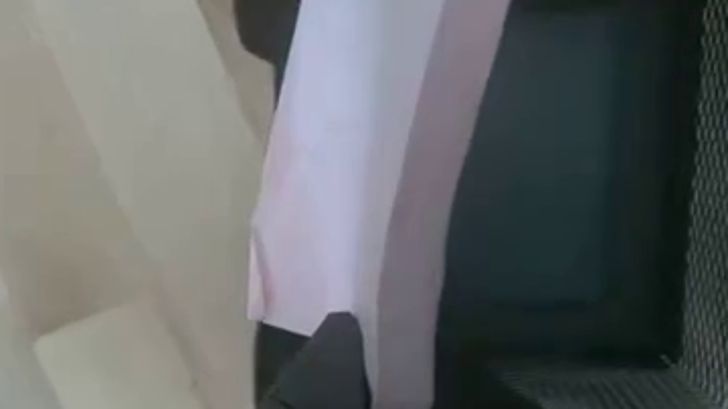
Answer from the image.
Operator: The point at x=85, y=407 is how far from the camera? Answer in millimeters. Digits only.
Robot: 193
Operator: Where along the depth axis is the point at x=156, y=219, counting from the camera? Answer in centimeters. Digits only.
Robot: 18.7
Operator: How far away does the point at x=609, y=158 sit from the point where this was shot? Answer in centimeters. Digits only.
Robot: 17.3
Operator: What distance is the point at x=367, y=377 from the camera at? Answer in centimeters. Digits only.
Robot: 8.2
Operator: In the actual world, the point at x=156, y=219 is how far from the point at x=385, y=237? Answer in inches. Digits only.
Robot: 4.8
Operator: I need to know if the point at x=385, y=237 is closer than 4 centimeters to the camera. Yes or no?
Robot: no
